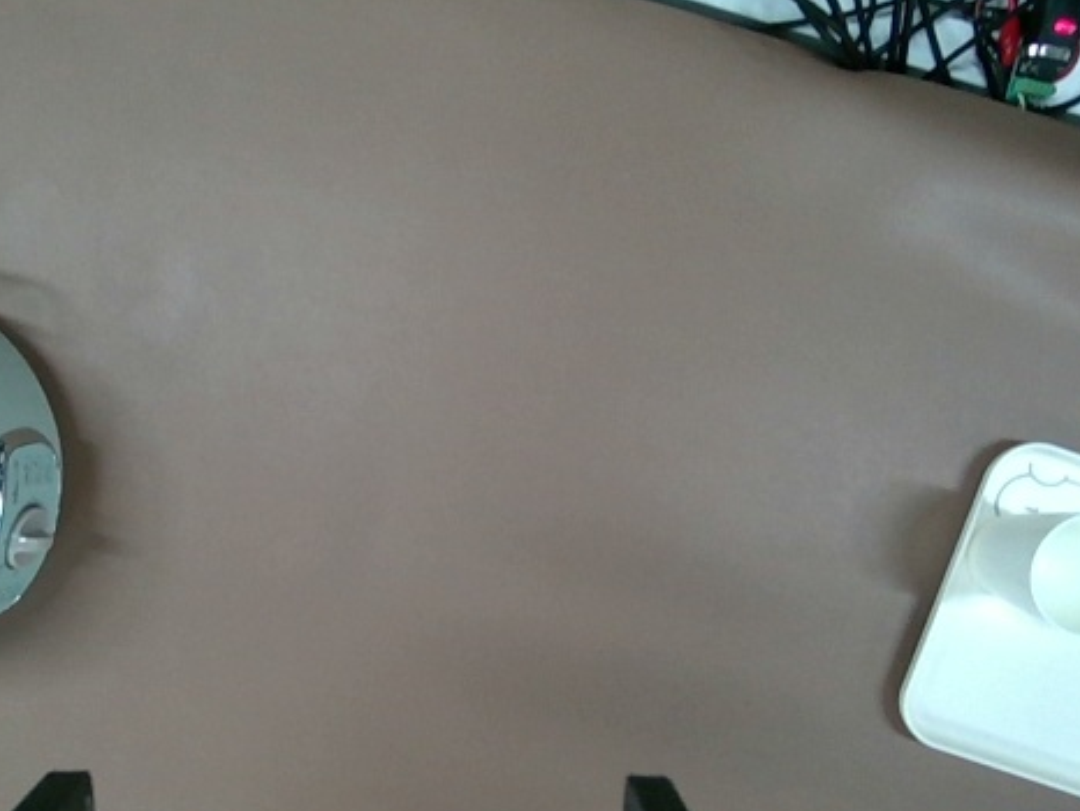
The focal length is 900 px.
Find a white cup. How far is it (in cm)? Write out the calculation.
Position in the image: (1074, 568)
Endpoints: (1059, 515), (1059, 626)
Apparent size = 626 - 515 = 111 px
Actual size ~ 6.7 cm
Depth = focal length * actual size / apparent size = 900 * 6.7 / 111 = 54.3 cm
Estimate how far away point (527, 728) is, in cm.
63.1
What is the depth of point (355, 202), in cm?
60.9
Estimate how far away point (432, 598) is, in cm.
62.6
